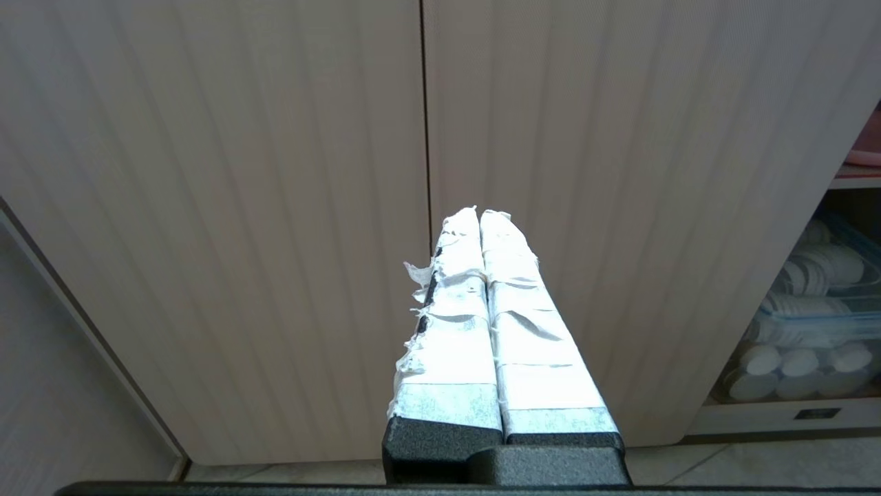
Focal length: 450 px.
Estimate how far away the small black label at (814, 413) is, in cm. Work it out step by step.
Physical size ≈ 6.7 cm
Edge pixels: (797, 414), (837, 413)
Apparent size = √((837 − 797)² + (414 − 413)²) = 40 px
Distance = focal length × physical size ÷ apparent size = 450 × 6.7 ÷ 40 = 75.4 cm
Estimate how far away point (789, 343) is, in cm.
71.2
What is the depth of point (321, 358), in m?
0.60
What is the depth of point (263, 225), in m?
0.46
